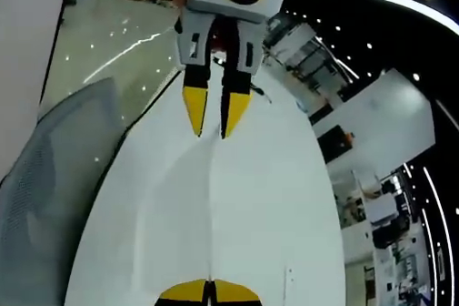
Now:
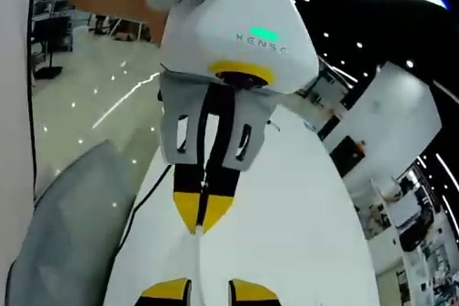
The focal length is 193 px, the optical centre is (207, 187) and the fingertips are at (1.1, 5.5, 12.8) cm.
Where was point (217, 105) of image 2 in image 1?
[222, 28]
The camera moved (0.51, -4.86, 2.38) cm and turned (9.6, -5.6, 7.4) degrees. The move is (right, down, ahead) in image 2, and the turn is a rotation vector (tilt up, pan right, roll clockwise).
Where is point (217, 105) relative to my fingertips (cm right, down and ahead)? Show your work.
Same point in image 1: (222, 28)
Lens distortion: too large to triangulate
Estimated depth ≈ 13.3 cm
Right of the camera ≈ 0.7 cm
Down from the camera ≈ -6.0 cm
Offset = (right, down, depth) - fingertips = (0.7, -6.0, 13.3) - (1.1, 5.5, 12.8) = (-0.4, -11.5, 0.5) cm
Between the fingers? no
